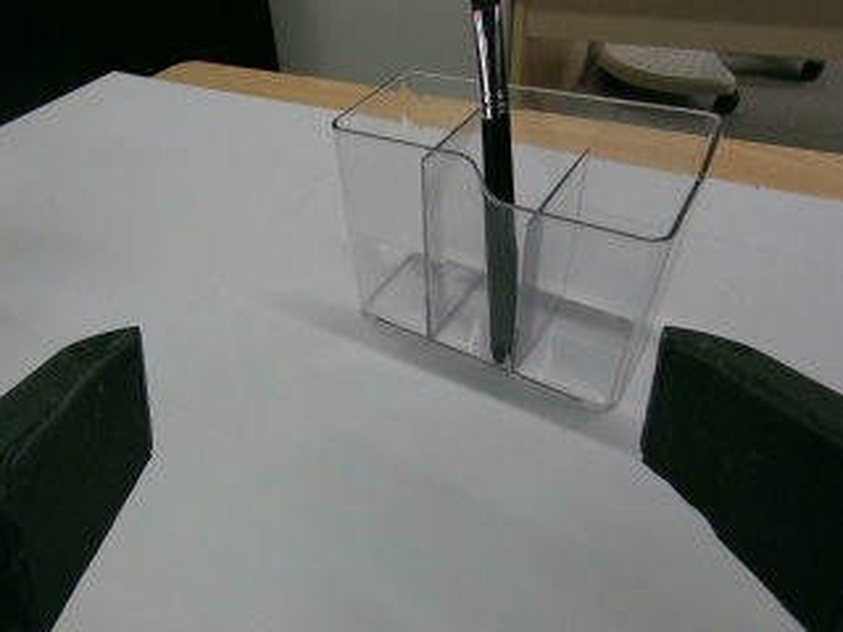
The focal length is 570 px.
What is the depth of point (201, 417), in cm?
25.5
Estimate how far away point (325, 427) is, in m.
0.242
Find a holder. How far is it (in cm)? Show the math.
Position in the image: (609, 156)
Endpoints: (339, 147), (665, 266)
Size in the image = √((665 − 339)² + (266 − 147)²) = 347 px
Real size ≈ 12.4 cm
Distance from the camera = focal length × real size / size in the image = 570 × 12.4 / 347 = 20.4 cm
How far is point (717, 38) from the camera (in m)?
1.169
